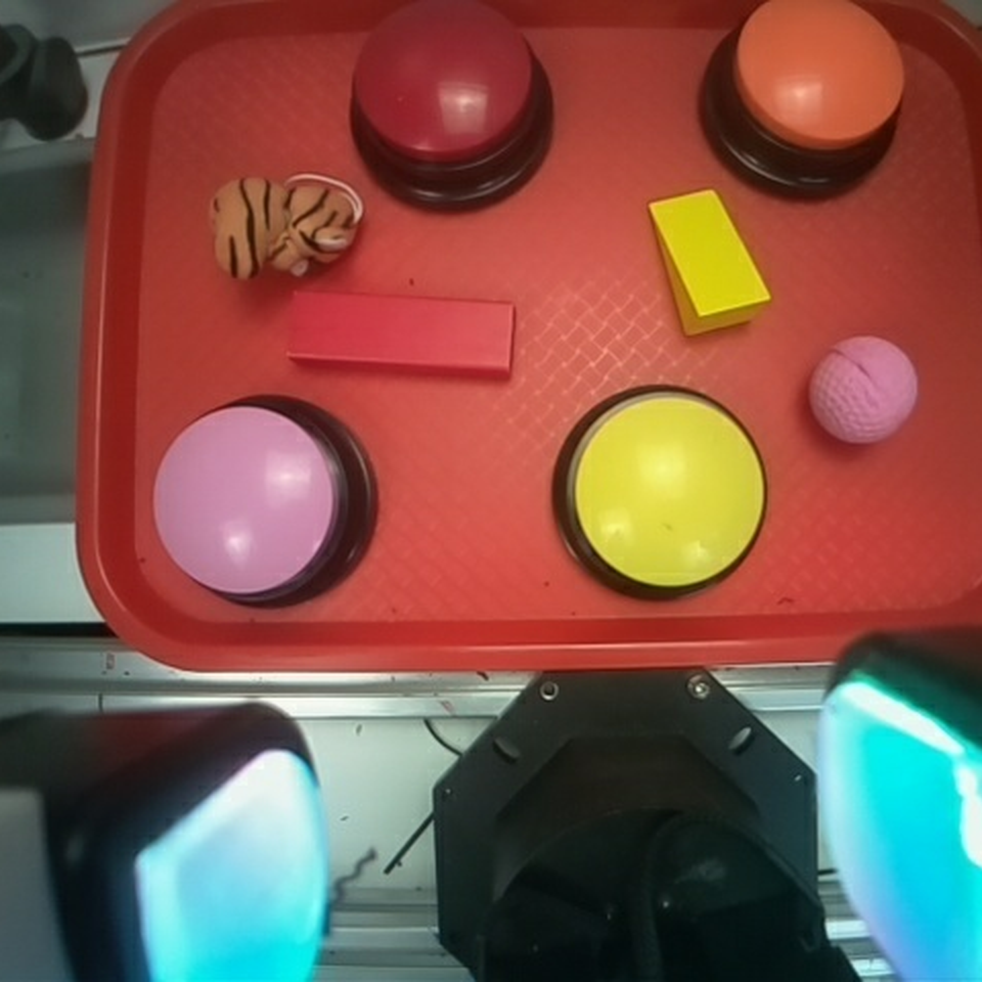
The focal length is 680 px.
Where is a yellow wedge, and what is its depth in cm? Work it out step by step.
Pixel: (704, 258)
Opposite edges: (667, 271), (746, 248)
Apparent size = √((746 − 667)² + (271 − 248)²) = 82 px
Physical size ≈ 3.3 cm
Depth = focal length × physical size / apparent size = 680 × 3.3 / 82 = 27.4 cm
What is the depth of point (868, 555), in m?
0.290
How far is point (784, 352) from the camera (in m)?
0.293
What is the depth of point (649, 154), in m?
0.297
